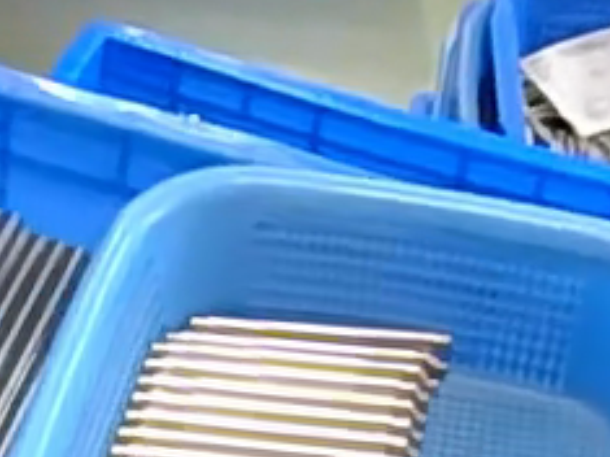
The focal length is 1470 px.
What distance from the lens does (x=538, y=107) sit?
41.45 inches

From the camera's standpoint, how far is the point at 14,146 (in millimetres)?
548

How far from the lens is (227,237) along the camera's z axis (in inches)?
20.48

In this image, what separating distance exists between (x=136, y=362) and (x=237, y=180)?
0.245 ft

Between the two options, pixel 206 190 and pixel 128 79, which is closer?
pixel 206 190

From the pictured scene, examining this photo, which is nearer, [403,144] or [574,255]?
[574,255]

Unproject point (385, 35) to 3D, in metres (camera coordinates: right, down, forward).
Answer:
(0.083, -0.201, 1.543)

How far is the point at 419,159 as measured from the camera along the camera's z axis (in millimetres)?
890

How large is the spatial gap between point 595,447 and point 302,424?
104 millimetres

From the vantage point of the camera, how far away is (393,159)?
890 millimetres

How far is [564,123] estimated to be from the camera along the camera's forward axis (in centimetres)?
104.1

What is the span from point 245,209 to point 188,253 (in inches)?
1.02

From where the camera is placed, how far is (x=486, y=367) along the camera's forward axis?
1.779ft

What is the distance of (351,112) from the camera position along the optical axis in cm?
89.8

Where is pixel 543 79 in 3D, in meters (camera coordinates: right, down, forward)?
(0.167, -0.105, 1.056)

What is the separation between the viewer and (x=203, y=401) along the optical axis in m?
0.499

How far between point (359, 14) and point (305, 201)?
1.043 m

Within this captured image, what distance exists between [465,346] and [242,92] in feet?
1.303

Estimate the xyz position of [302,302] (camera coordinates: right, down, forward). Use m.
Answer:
(-0.001, 0.027, 0.539)

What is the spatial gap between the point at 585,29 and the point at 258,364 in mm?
653
